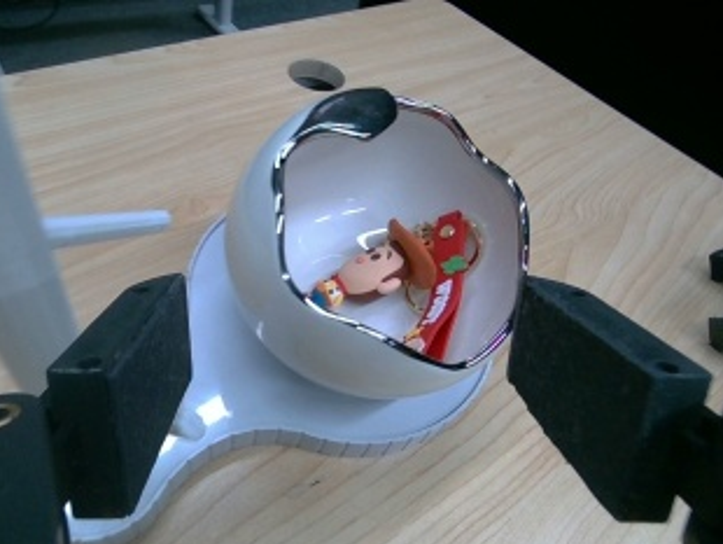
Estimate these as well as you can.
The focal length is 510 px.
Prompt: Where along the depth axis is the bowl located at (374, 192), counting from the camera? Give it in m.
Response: approximately 0.264 metres

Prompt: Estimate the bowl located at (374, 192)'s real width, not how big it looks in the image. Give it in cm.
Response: approximately 12.0 centimetres

